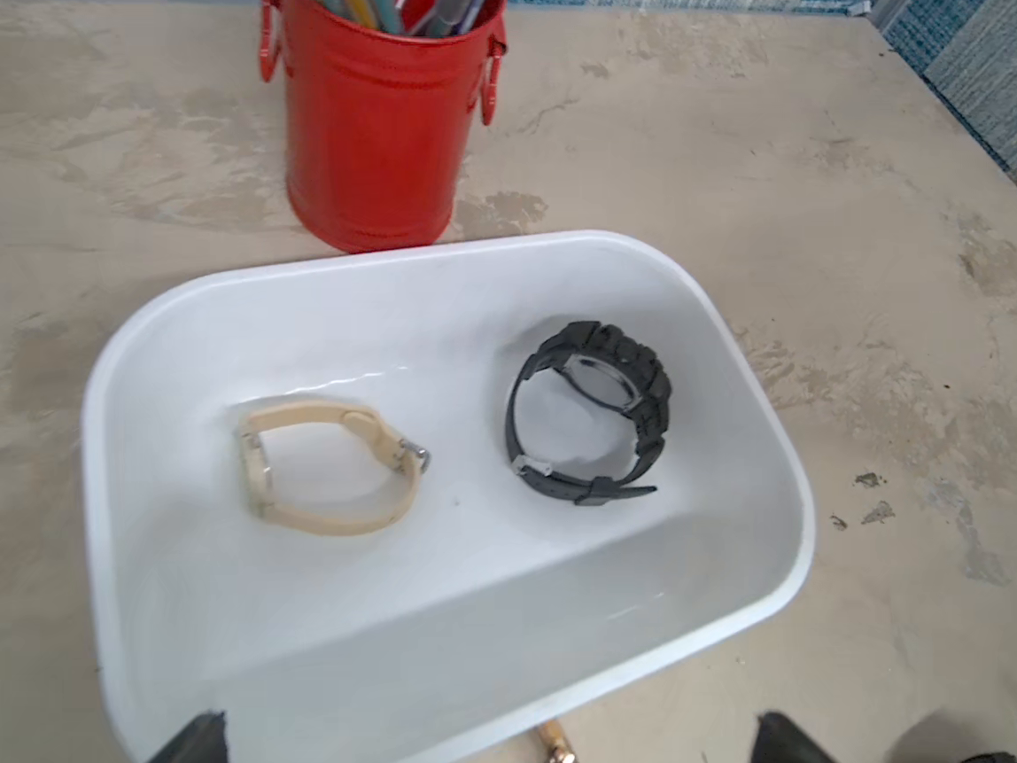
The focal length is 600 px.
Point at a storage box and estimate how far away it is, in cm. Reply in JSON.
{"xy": [407, 622], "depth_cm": 22.9}
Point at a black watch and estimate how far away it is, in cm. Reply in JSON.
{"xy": [629, 365], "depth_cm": 26.5}
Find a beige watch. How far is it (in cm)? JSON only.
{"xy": [254, 476], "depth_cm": 23.0}
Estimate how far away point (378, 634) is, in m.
0.224
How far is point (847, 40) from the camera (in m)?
0.561
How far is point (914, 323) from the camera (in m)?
0.395
